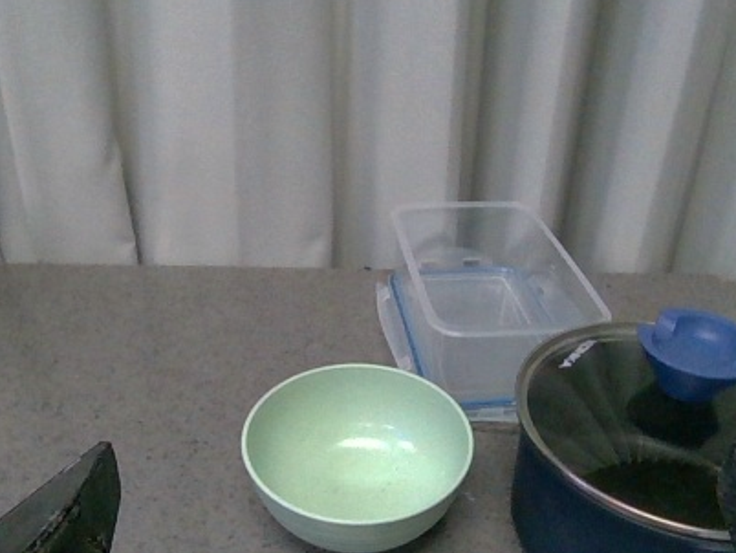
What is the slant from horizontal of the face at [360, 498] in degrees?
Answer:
2°.
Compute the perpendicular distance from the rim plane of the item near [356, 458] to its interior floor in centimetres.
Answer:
5.2 cm.
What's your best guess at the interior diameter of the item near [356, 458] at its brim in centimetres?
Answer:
12.6 cm.
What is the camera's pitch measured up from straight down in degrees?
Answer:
61°.
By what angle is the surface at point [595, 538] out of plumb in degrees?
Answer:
6°.
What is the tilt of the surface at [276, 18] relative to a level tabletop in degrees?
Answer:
89°.
